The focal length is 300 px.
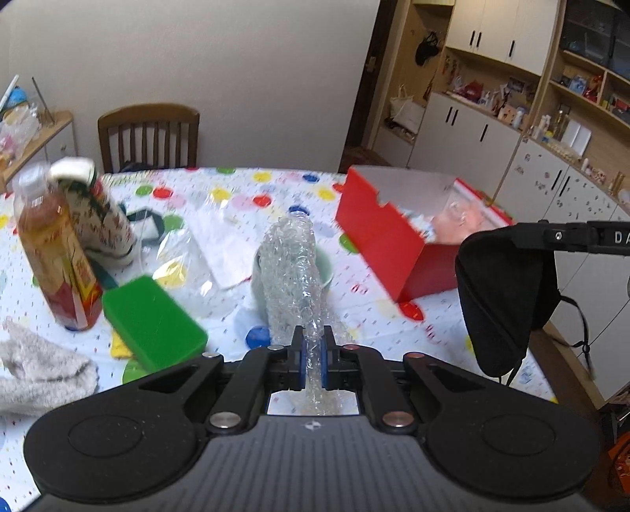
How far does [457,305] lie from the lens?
404 mm

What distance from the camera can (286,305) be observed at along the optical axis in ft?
0.50

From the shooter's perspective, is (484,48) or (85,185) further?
(484,48)

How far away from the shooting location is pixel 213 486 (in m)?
0.04

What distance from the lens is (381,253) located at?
15.70 inches

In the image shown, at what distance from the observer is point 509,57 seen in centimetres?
129.4

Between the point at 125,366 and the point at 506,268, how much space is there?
13.85 inches

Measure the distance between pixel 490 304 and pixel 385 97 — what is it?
3007 mm

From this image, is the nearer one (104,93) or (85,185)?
(85,185)

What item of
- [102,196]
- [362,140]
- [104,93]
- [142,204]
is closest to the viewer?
[102,196]

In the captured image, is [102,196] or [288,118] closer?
[102,196]

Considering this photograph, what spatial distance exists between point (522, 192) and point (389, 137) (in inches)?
60.59

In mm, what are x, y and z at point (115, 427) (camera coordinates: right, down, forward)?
(-42, 35, 45)

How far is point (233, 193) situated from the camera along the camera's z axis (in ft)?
1.70

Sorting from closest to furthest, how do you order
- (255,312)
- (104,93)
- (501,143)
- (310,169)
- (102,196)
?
(102,196)
(255,312)
(104,93)
(310,169)
(501,143)

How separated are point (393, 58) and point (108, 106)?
8.508ft

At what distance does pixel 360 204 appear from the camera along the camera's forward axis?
17.04 inches

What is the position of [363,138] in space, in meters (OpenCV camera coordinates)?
(0.552, -1.358, 2.995)

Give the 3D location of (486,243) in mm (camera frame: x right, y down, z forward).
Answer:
(130, -14, 195)

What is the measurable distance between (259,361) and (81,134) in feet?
4.28

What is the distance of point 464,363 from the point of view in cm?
32.3

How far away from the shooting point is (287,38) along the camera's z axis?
918mm

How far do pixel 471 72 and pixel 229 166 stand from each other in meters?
2.25
